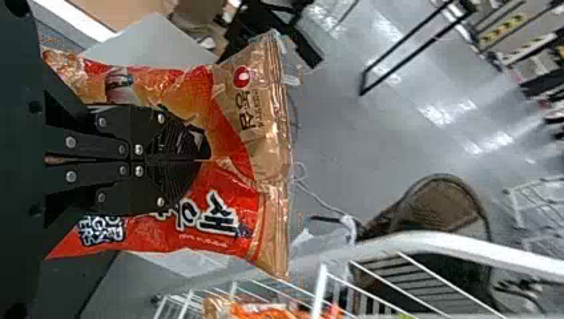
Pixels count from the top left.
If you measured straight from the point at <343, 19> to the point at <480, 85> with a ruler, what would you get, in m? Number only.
2.59
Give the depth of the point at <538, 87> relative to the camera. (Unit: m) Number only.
4.30
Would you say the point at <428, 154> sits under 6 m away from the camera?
yes
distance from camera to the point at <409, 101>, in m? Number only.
2.90
